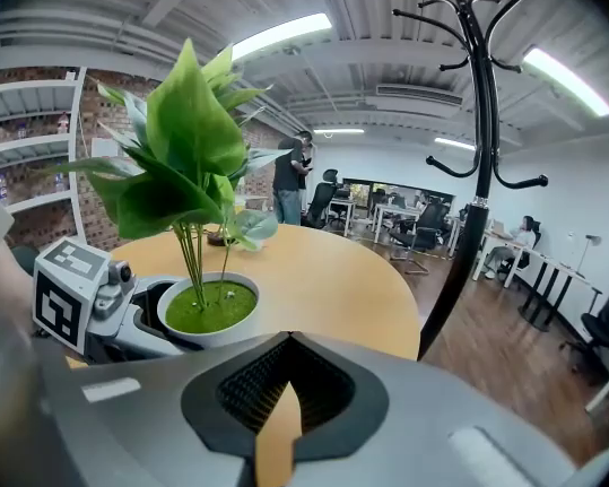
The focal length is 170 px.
### Can you estimate how far point (329, 111) is from point (348, 318) in meters? Number only.
4.30

### Work out how far point (329, 111) is from the camera's viewpoint. Report lengths in meters. Number only.
3.30

### Does point (252, 137) lie farther from the camera than point (375, 286)? True or false?
true

### Report the point-to-point distance between point (316, 225) and point (252, 137). Report lengths in meters. Number only.
2.43

### how far between point (427, 236) and point (375, 286)
Report lengths in meters. Number only.
2.32

### Depth comparison between point (348, 318) and point (412, 125): which is farther?
point (412, 125)

### Give the depth of point (316, 225) relative to the camera. Report lengths in meters. Number only.
2.48

